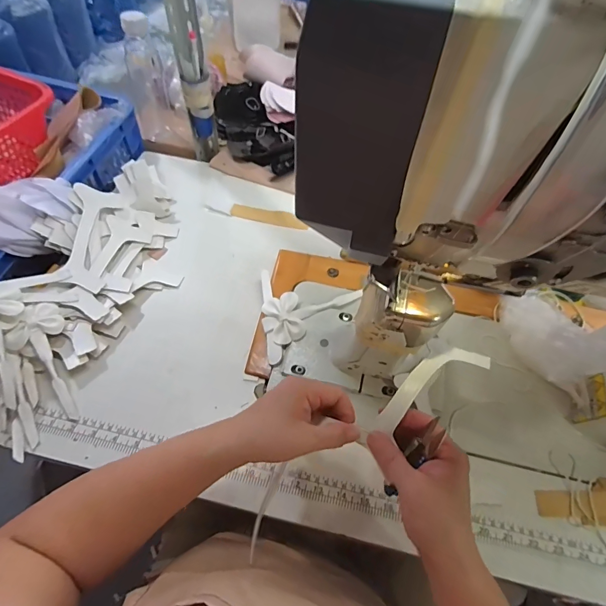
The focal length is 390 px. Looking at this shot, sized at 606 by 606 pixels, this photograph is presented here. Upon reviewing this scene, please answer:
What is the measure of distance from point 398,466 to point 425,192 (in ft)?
0.752

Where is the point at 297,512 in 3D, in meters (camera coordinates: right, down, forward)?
(-0.006, 0.220, 0.407)

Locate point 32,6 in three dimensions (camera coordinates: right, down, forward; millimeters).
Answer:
(-1199, -1316, 1724)

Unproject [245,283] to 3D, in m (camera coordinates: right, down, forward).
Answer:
(-0.083, -0.028, 0.562)

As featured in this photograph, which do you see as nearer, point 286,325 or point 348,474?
point 348,474

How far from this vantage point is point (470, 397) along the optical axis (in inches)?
18.73

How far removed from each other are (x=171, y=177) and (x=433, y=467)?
60.2 cm

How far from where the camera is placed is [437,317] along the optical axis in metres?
0.341

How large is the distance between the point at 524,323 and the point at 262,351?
32.7cm

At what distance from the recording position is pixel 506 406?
47.0cm

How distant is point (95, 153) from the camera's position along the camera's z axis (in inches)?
24.59

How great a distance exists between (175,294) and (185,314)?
38 millimetres

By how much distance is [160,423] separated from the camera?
450mm

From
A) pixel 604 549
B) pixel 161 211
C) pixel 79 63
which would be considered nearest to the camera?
pixel 604 549

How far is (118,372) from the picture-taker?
1.585 ft

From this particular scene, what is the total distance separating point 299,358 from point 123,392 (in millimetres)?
216

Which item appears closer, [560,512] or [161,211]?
[560,512]

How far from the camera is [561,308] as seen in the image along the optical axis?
531 millimetres

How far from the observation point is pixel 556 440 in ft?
1.504

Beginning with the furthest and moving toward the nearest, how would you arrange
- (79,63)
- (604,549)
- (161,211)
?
1. (79,63)
2. (161,211)
3. (604,549)

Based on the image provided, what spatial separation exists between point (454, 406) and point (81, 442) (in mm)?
433

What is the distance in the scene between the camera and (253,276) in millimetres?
567
